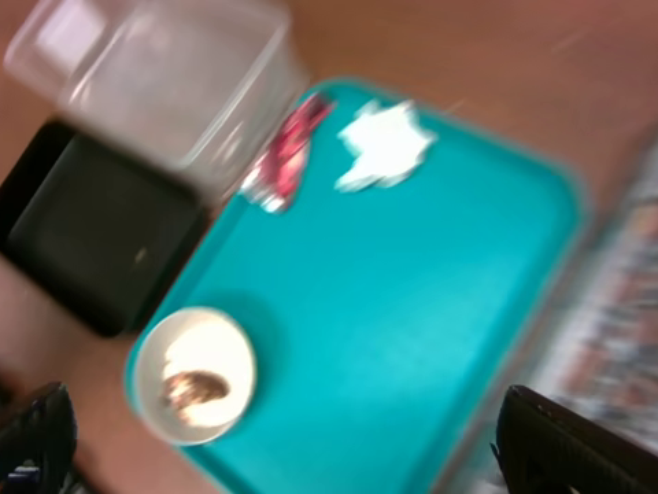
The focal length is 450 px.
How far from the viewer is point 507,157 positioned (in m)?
0.441

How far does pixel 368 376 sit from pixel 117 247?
32.2 centimetres

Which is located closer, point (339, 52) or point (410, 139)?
point (410, 139)

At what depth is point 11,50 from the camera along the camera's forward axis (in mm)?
490

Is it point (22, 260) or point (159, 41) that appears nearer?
point (22, 260)

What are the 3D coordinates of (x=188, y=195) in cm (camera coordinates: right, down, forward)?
(-16.3, -6.0, 50.2)

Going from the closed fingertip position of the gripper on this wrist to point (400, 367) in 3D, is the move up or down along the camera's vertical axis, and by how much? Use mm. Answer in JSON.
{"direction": "down", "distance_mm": 74}

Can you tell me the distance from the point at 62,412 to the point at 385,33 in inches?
20.89

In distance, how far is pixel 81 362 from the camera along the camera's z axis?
1.548ft

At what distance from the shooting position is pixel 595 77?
0.459 meters

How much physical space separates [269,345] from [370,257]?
133 millimetres

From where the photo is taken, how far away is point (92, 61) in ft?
1.894

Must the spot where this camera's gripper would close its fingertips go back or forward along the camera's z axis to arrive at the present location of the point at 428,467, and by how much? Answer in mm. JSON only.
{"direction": "forward", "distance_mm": 288}

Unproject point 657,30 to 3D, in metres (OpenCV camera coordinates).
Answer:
(0.315, -0.208, 0.460)

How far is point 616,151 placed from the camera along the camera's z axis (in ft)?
1.429

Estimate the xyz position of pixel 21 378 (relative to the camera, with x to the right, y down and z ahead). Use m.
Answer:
(-0.359, 0.153, 0.483)

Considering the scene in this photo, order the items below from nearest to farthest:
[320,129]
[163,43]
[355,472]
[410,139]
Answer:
[355,472] < [410,139] < [320,129] < [163,43]

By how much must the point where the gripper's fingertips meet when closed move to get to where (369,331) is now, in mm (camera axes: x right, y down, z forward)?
(47, 45, 332)

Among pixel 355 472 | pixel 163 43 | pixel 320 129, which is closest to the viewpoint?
pixel 355 472

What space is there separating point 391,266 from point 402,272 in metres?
0.012

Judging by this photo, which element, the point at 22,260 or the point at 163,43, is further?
the point at 163,43

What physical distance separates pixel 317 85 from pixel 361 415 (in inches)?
13.66

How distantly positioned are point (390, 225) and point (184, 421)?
0.909 ft

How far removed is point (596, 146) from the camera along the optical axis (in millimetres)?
440

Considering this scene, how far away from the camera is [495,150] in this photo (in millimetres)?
444

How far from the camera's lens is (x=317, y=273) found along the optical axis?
0.452 m

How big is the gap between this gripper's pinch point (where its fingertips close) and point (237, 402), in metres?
0.345
